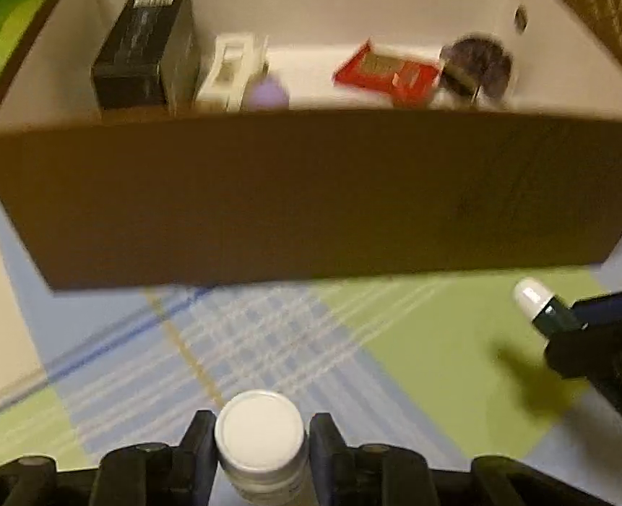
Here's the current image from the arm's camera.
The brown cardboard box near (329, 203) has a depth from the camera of 24.3cm.
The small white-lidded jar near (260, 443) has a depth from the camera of 13.0cm.
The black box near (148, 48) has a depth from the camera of 29.5cm.
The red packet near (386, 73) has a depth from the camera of 38.2cm.
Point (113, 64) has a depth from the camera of 28.4cm.
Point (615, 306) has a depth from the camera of 18.5cm.
